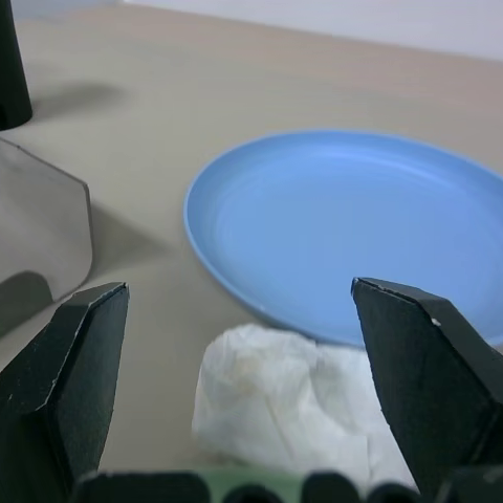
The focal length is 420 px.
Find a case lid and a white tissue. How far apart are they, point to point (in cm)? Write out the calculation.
Case lid: pixel (20, 211), depth ≈ 26.2 cm
White tissue: pixel (281, 403), depth ≈ 13.5 cm
Offset in the image plane ≈ 15.7 cm
Depth offset = 26.2 - 13.5 = 12.7 cm
Total distance = sqrt(offset in the image plane^2 + depth offset^2) = sqrt(15.7^2 + 12.7^2) = 20.2 cm
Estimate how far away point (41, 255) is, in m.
0.229
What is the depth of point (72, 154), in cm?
32.2
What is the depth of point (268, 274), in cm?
20.7
